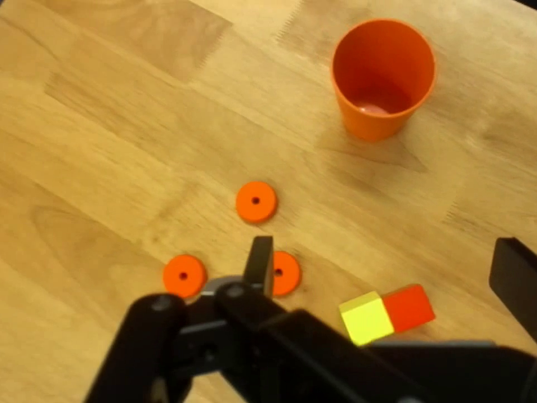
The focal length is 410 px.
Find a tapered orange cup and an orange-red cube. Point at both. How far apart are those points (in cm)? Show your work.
Tapered orange cup: at (371, 126), depth ~ 31.6 cm
Orange-red cube: at (409, 308), depth ~ 31.9 cm
Offset in the image plane ~ 14.3 cm
Depth offset = 31.9 - 31.6 = 0.3 cm
Distance = sqrt(offset in the image plane**2 + depth offset**2) = sqrt(14.3**2 + 0.3**2) = 14.3 cm
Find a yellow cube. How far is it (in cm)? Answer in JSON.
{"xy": [366, 319], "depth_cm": 32.2}
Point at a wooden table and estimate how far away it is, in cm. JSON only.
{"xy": [113, 168], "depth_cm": 38.4}
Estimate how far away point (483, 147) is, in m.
0.366
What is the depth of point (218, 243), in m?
0.366
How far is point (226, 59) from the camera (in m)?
0.396
